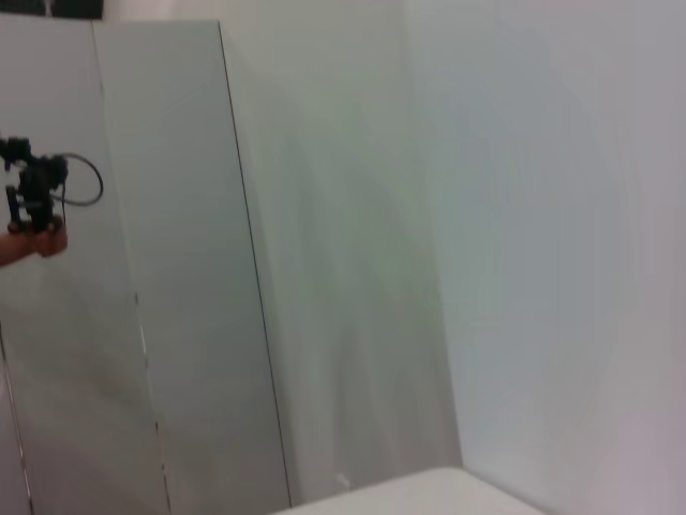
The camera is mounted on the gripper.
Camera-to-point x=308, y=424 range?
Approximately 1.64 meters
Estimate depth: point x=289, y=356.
Approximately 1.72 meters
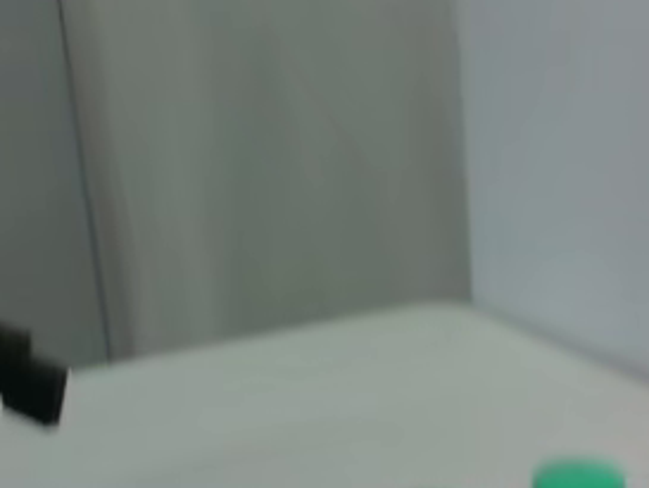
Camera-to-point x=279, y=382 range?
Approximately 0.80 meters
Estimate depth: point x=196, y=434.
Approximately 0.72 meters
